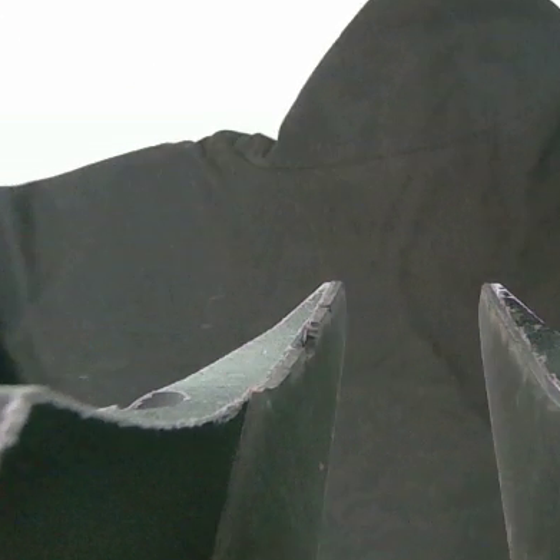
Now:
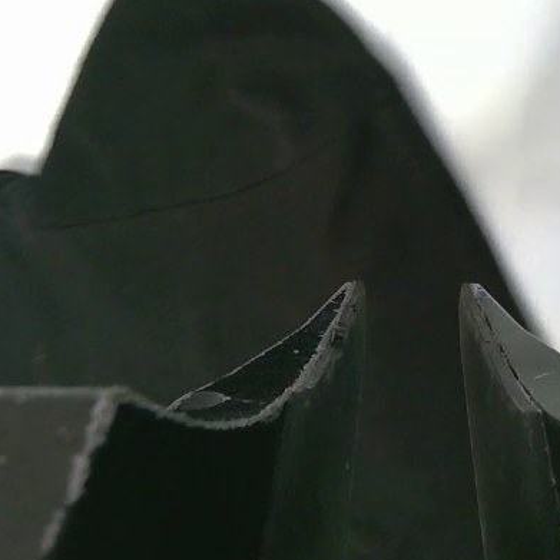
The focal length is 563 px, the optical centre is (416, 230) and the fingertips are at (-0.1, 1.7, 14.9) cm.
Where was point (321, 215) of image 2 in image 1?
[525, 165]
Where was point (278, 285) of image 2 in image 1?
[475, 225]
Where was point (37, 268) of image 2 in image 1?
[253, 210]
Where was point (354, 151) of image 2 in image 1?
out of view
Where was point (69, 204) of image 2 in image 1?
[300, 152]
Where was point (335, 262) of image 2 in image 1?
[530, 205]
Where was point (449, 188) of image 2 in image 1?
out of view
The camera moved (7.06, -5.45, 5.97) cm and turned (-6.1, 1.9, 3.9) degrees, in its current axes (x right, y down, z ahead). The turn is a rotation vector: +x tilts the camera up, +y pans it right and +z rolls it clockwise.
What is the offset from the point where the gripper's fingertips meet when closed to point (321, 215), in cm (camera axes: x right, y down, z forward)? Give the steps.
Same point in image 1: (525, 165)
Lens distortion: small
Corrected for the turn = (525, 165) rotated by (6.1, -1.9, -3.9) degrees = (501, 97)
Parallax in x = 501 - 321 = 180 px
Pixels from centre = 501 - 416 = 85 px
Depth = (focal length × move right - pixels from centre × move ahead) / parallax = (563 × 7.06 - 85 × 5.97) / 180 = (3974.78 - 507.45) / 180 = 3467.33 / 180 = 19.3 cm
Right of the camera = (x - centre x) × depth / focal length = (321 - 416) × 19.3 / 563 = -3.3 cm
Down from the camera = (y - centre y) × depth / focal length = (215 - 230) × 19.3 / 563 = -0.5 cm
From the fingertips = (right, down, depth) - fingertips = (-3.3, -0.5, 19.3) - (-0.1, 1.7, 14.9) = (-3.2, -2.2, 4.4) cm
Between the fingers? no
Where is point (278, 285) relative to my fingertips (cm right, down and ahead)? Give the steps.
Same point in image 1: (475, 225)
Lens distortion: small
Corrected for the turn = (475, 225) rotated by (6.1, -1.9, -3.9) degrees = (454, 162)
Parallax in x = 454 - 278 = 176 px
Pixels from centre = 454 - 416 = 38 px
Depth = (focal length × move right - pixels from centre × move ahead) / parallax = (563 × 7.06 - 38 × 5.97) / 176 = (3974.78 - 226.86) / 176 = 3747.92 / 176 = 21.3 cm
Right of the camera = (x - centre x) × depth / focal length = (278 - 416) × 21.3 / 563 = -5.2 cm
Down from the camera = (y - centre y) × depth / focal length = (285 - 230) × 21.3 / 563 = 2.1 cm
From the fingertips = (right, down, depth) - fingertips = (-5.2, 2.1, 21.3) - (-0.1, 1.7, 14.9) = (-5.1, 0.4, 6.4) cm
Between the fingers? no
